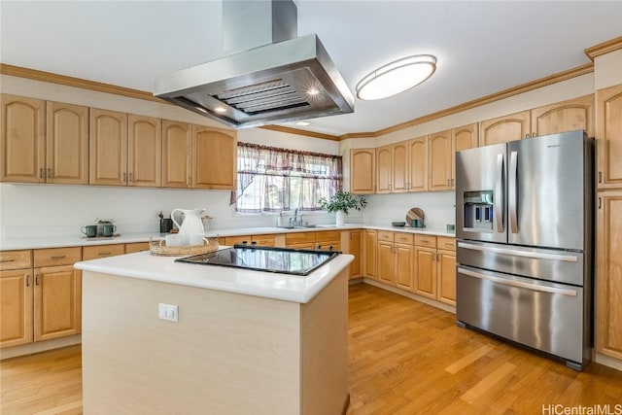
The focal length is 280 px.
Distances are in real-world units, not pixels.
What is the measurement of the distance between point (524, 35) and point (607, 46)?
2.34 feet

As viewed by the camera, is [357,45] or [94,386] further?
[357,45]

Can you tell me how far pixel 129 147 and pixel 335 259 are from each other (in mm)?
2670

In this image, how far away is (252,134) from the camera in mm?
4148

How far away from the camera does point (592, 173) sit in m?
2.27

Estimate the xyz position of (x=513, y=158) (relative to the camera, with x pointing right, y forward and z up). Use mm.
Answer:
(1793, 2475, 430)

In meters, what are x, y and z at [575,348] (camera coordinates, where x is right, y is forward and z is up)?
(2.05, 2.16, -1.09)

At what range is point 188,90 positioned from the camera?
1.37 meters

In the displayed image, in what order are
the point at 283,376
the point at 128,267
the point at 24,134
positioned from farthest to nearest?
1. the point at 24,134
2. the point at 128,267
3. the point at 283,376

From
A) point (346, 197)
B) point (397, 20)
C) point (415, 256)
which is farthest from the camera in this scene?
point (346, 197)

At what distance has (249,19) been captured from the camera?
1480 mm

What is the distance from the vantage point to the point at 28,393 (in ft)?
6.35

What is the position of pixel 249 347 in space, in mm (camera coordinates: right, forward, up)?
(-264, 1195, -598)

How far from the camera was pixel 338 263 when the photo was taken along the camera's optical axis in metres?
1.53

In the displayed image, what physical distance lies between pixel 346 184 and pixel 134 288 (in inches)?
154

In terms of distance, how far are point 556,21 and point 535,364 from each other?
2554 millimetres

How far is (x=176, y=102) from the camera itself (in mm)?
1511

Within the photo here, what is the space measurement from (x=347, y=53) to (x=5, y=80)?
3047 millimetres

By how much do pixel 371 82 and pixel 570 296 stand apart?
8.12ft

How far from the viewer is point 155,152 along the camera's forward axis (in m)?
3.13

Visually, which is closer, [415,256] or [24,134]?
[24,134]

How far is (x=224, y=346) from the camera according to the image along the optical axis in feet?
4.08

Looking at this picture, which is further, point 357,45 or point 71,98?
point 71,98
